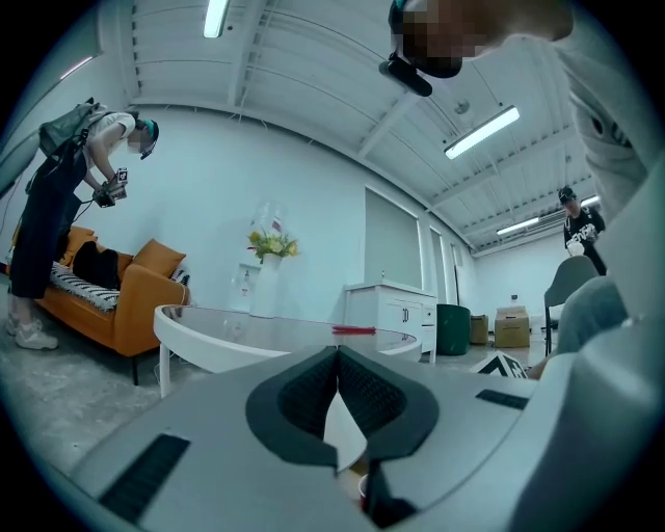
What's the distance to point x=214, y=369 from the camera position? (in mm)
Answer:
105 mm
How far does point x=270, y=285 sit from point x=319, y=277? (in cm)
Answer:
97 cm
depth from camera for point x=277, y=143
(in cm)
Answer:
163 cm
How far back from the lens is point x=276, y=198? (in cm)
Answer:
147 cm
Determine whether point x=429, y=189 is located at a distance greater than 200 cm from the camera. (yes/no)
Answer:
yes
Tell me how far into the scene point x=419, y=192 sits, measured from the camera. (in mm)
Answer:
2750 mm
